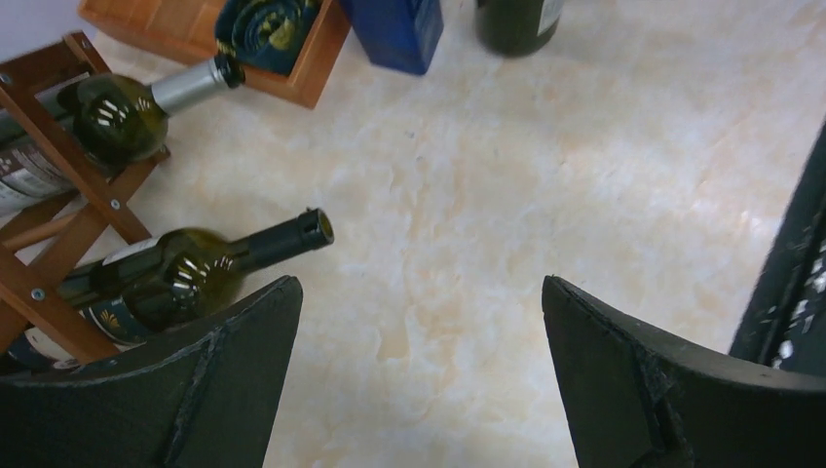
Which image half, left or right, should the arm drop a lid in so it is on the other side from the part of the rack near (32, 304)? Right.
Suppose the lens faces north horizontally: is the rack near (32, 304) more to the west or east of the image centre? West.
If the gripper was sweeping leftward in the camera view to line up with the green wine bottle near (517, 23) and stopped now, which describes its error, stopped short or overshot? Overshot.
